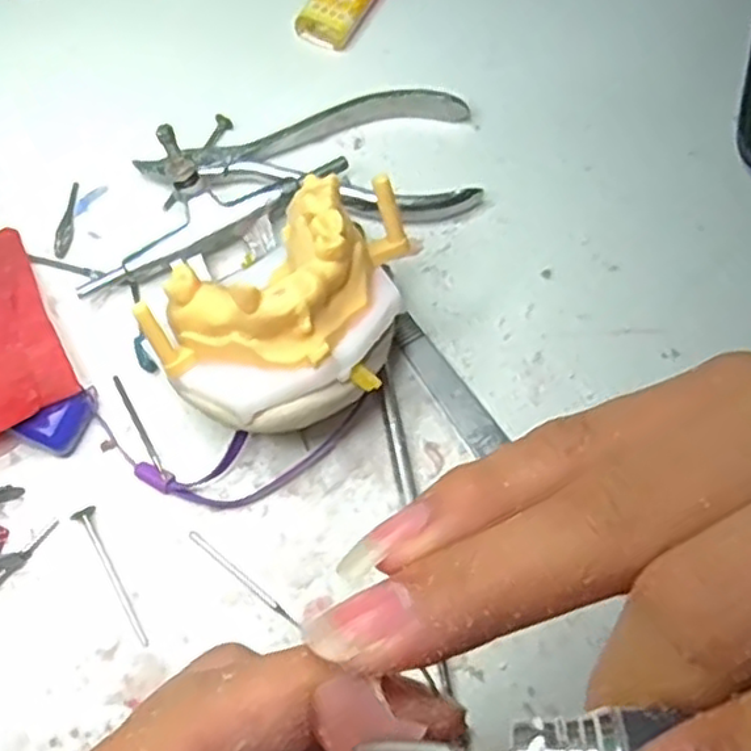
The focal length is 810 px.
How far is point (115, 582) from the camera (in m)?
0.243
